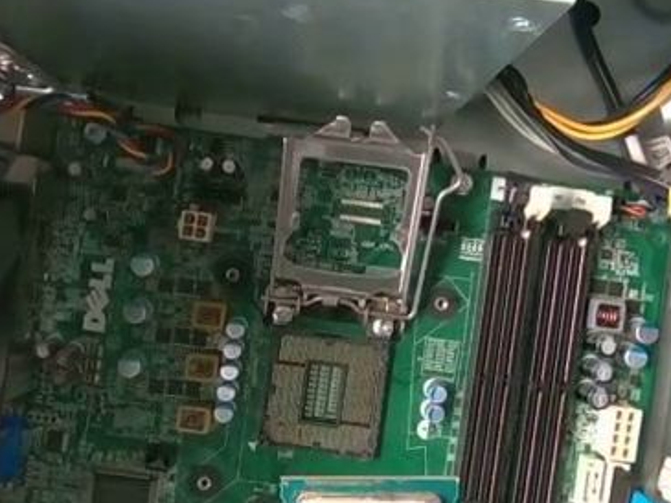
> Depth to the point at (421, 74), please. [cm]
17.5
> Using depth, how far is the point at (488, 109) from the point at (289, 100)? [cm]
8.3
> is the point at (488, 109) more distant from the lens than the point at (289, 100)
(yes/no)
Yes.
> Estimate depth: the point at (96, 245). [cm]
25.4
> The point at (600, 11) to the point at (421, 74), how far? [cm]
13.5
